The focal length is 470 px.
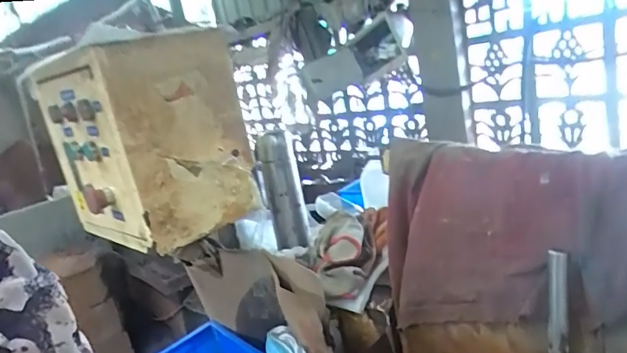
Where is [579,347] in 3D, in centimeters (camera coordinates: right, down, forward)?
(25.4, 16.2, 44.8)

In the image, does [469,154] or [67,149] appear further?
[67,149]

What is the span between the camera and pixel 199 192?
27.40 inches

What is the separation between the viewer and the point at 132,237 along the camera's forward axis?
69.3 cm

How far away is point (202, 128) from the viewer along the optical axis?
0.693 metres

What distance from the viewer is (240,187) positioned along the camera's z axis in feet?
2.447

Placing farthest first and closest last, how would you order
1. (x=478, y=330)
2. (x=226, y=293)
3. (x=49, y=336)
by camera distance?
(x=226, y=293) > (x=478, y=330) > (x=49, y=336)

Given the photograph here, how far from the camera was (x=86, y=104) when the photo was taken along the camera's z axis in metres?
0.633

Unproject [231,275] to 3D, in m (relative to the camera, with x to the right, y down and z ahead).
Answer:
(-0.152, 0.185, 0.877)

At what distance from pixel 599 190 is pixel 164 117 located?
535 millimetres

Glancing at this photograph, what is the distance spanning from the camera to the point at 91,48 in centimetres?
57.4

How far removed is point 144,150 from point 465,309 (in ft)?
1.492

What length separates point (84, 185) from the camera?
29.55 inches

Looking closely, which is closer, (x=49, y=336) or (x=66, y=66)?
(x=49, y=336)

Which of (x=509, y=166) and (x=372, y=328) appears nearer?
(x=509, y=166)

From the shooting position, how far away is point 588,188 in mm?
535

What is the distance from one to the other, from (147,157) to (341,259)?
336mm

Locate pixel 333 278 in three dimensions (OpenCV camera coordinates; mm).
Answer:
(31, 158, 730)

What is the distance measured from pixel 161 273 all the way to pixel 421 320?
188.5 cm

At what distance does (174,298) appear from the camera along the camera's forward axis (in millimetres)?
2273

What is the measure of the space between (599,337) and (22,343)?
0.470m

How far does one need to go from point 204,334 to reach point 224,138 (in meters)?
0.477

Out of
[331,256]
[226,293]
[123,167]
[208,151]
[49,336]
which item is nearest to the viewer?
[49,336]
